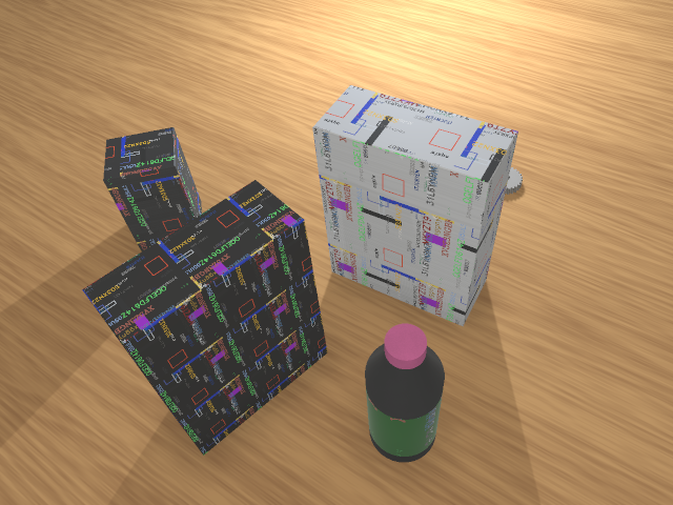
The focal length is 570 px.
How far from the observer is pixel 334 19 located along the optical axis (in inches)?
39.12

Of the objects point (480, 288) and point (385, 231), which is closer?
point (385, 231)

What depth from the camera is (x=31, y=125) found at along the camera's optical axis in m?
0.866

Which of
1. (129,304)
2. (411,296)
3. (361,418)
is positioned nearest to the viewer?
(129,304)

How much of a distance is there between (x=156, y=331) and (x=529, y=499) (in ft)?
1.107

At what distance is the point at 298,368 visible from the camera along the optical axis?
1.829 feet

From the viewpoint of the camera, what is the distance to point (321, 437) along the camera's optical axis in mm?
529

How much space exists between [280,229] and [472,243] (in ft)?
0.567

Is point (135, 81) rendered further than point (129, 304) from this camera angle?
Yes

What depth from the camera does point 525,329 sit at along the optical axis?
583 millimetres

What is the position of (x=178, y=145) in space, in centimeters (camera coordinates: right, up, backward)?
(-17.9, 12.1, -64.7)

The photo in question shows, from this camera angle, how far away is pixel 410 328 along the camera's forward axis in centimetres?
41.1

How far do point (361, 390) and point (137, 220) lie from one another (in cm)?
31.5

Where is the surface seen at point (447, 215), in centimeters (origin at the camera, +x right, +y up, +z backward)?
(9.3, 3.1, -48.1)

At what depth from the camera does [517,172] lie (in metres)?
0.713

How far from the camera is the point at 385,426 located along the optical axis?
0.458m

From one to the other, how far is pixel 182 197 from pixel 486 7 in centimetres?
65.6

